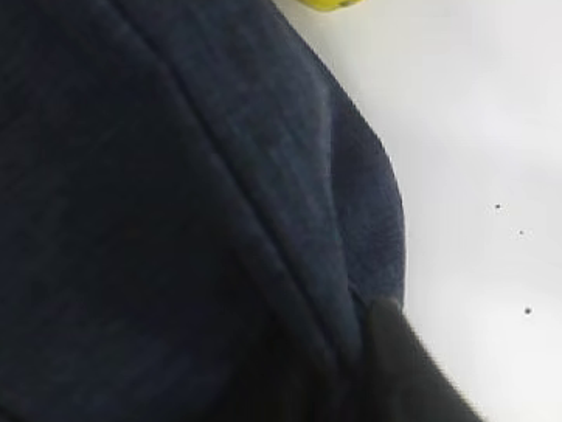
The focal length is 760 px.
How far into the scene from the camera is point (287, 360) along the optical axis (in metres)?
0.10

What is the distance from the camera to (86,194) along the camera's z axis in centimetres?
10.3

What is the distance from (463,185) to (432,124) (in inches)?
1.22

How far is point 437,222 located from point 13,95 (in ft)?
0.85

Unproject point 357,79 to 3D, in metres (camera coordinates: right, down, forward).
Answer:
(0.033, -0.057, 0.326)

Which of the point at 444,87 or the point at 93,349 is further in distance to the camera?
the point at 444,87

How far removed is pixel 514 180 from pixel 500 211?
16 millimetres

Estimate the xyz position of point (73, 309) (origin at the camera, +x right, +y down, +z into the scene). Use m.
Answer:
(-0.028, 0.013, 0.106)

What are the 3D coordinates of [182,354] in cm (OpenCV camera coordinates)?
(-1.3, 1.9, 10.7)

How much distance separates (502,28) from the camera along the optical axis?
13.34 inches

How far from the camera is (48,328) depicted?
107 millimetres

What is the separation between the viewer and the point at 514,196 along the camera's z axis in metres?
0.35

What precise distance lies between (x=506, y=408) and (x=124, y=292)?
28.7 cm

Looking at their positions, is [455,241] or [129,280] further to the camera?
[455,241]

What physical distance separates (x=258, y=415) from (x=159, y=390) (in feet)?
0.08

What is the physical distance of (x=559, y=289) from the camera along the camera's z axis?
35.4 cm

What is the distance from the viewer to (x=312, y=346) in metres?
0.10

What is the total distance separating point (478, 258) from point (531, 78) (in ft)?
0.28

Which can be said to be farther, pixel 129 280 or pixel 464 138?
pixel 464 138

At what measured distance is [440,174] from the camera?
0.34m

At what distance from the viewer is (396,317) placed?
0.371ft
